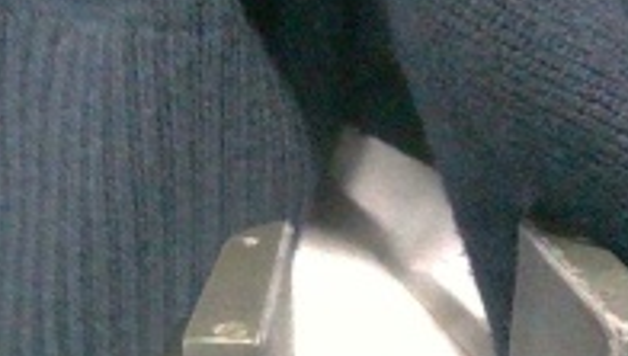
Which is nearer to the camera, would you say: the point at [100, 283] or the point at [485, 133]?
The point at [485, 133].
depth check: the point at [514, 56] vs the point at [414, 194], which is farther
The point at [414, 194].
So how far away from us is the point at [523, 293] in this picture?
97 millimetres.
